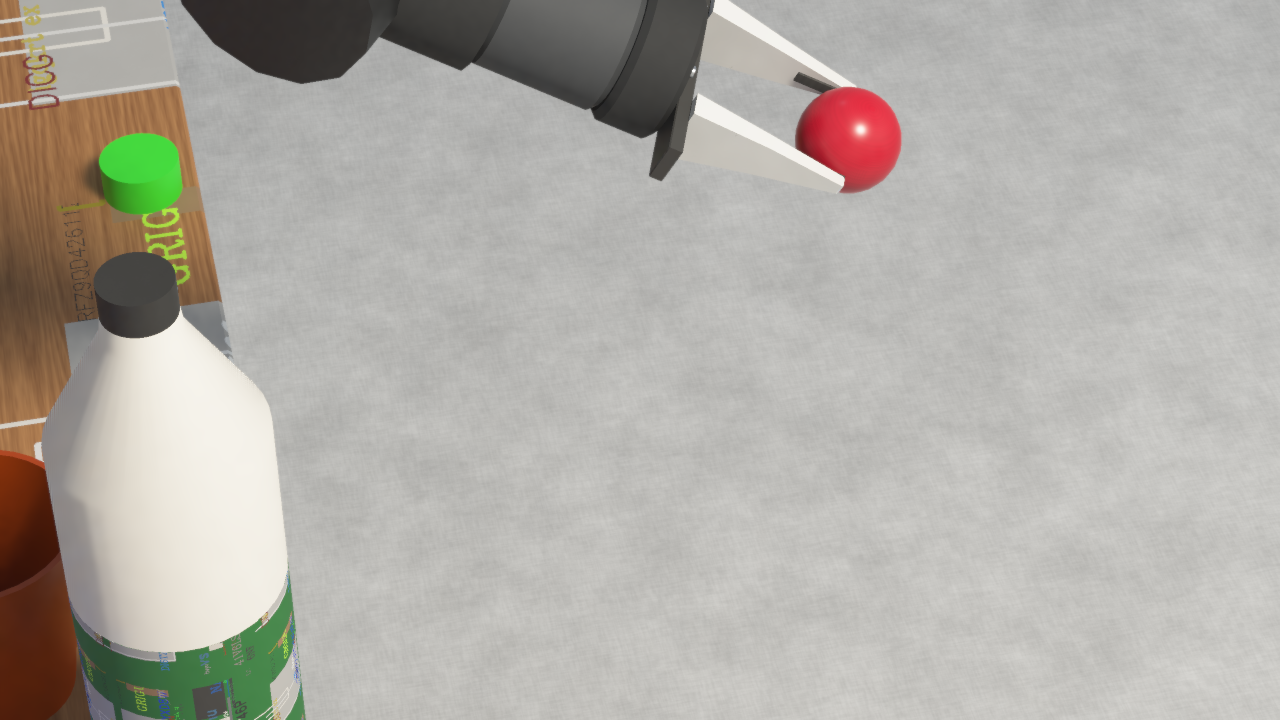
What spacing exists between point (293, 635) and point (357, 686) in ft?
3.54

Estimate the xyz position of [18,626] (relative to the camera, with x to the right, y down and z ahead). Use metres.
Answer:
(-0.265, 0.114, 1.339)

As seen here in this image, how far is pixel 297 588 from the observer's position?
95.38 inches

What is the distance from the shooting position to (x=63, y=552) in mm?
1220

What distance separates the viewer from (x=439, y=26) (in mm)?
1196

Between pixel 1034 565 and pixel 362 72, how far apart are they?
835 mm

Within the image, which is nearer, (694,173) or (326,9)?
(326,9)

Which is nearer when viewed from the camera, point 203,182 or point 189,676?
point 189,676

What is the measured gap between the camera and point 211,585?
3.957 ft

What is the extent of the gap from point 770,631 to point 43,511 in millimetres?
1074

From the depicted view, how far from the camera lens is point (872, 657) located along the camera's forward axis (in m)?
2.37

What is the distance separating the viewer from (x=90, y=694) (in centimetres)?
127.5

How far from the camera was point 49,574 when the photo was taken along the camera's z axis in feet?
4.37

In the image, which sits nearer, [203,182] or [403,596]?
[403,596]

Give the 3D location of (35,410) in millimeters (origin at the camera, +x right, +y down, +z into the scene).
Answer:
(-297, 25, 1546)

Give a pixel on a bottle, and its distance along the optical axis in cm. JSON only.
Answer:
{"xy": [170, 516], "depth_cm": 117.4}

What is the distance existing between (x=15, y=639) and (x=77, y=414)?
0.21m

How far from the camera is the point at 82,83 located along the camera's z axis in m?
1.73

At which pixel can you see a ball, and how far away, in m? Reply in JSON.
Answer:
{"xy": [851, 136], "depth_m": 1.239}
